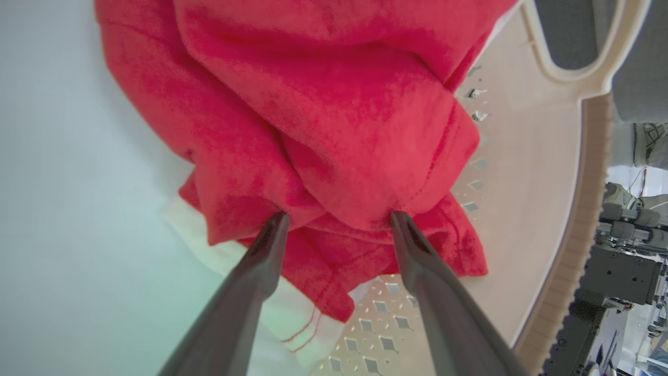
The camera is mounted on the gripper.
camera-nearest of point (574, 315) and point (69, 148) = point (69, 148)
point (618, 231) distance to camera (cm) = 33.8
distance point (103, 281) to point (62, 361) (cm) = 4.0
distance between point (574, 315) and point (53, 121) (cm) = 58.0
